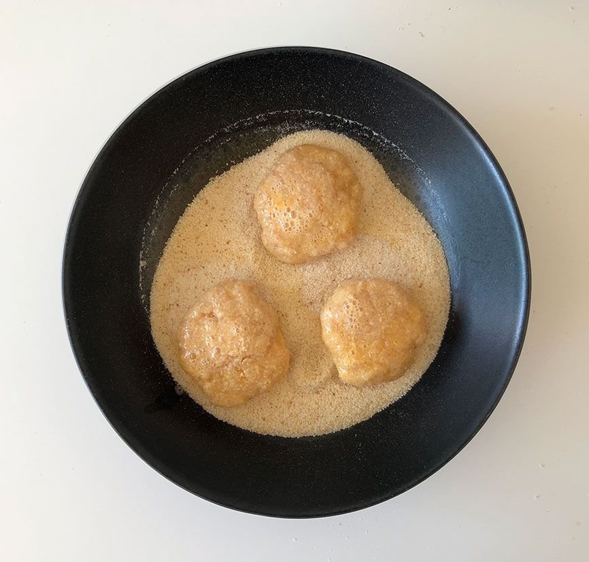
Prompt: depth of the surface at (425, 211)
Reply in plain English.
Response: Approximately 46.8 centimetres.

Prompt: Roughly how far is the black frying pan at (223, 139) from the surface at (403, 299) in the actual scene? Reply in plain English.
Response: roughly 13.3 centimetres

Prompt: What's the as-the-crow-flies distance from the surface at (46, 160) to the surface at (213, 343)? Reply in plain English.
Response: Somewhere around 14.0 centimetres.

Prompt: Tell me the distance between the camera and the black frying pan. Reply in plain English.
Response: Its depth is about 46.7 centimetres.

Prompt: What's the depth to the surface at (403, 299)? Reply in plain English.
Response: Estimated at 44.6 centimetres.

